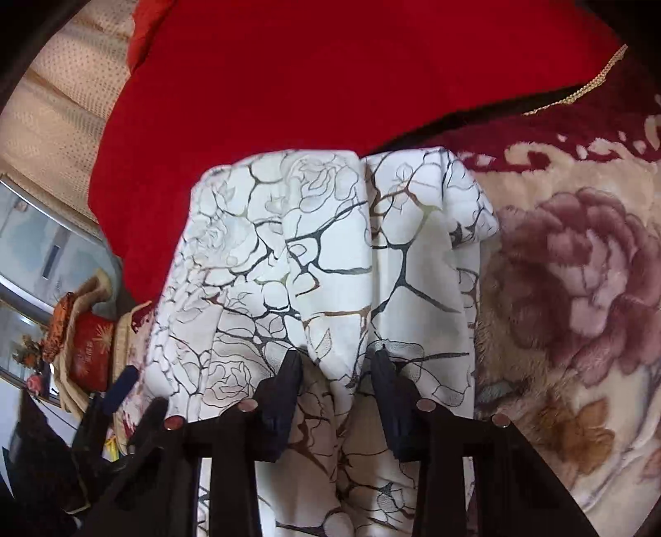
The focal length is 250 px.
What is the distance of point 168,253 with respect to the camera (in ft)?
1.681

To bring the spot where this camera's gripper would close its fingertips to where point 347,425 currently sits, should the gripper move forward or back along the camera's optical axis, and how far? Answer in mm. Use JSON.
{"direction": "back", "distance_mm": 22}

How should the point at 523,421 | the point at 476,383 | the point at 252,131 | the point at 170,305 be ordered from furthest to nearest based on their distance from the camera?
the point at 252,131, the point at 170,305, the point at 476,383, the point at 523,421

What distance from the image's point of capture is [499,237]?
0.135 meters

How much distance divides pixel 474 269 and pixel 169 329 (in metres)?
0.218

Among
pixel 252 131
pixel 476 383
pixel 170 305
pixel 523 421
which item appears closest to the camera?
pixel 523 421

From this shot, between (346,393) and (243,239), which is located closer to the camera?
(346,393)

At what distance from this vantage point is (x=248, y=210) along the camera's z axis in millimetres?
164

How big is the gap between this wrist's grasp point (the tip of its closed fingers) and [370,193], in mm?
94

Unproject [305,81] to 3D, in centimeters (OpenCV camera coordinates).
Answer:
(-3.5, -26.3, 24.0)

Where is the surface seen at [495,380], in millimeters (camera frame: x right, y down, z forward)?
(86, 48, 108)

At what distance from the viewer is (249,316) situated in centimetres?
15.0

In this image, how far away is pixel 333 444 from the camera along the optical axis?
99 mm

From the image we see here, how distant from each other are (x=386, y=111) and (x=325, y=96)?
0.256 feet

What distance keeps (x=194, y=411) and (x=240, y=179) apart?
0.162 m

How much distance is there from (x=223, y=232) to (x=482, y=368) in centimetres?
20.0

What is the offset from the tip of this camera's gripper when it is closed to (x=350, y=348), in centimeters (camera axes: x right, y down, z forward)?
(0.6, -1.2, -2.5)

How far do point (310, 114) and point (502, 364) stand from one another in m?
0.326

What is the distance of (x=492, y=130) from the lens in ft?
0.574

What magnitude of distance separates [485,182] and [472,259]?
79 mm

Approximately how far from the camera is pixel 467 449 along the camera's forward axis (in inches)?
2.29

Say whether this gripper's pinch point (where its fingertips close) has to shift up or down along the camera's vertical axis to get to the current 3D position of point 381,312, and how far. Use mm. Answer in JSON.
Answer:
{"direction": "up", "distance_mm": 26}

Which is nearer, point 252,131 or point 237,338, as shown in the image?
point 237,338

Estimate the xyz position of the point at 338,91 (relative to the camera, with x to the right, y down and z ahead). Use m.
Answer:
(0.007, -0.239, 0.236)

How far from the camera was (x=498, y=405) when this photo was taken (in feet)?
0.332

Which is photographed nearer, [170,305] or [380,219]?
[380,219]

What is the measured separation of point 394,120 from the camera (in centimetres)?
23.6
